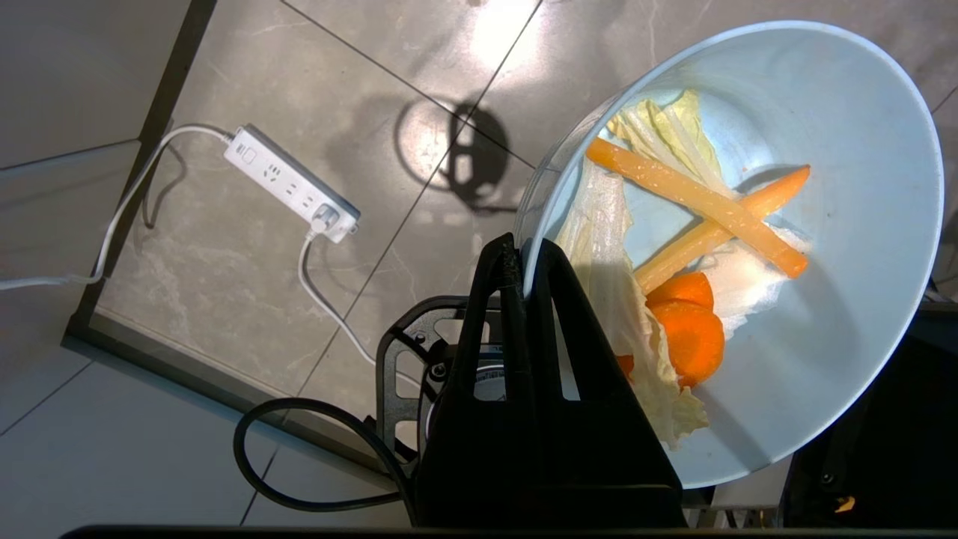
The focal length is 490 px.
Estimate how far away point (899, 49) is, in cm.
71.7
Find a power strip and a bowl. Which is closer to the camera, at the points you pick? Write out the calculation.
Power strip: pixel (254, 154), depth ≈ 71.4 cm
Bowl: pixel (853, 128), depth ≈ 12.0 cm
Comparison: 12.0 < 71.4
Closer: bowl
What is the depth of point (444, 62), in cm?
69.9
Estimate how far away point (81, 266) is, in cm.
65.7
